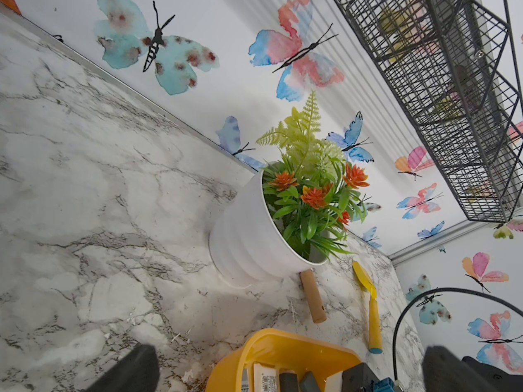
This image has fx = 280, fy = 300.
Advance the TCP 150 mm along its approach direction: would it remain short of the storage box at pixel (232,371)? Reply YES or NO.
NO
alignment move for the storage box at pixel (232,371), in millimetres? Answer in a sentence.
To face the storage box at pixel (232,371) head-on, the hand should translate 46 mm left and 132 mm down.
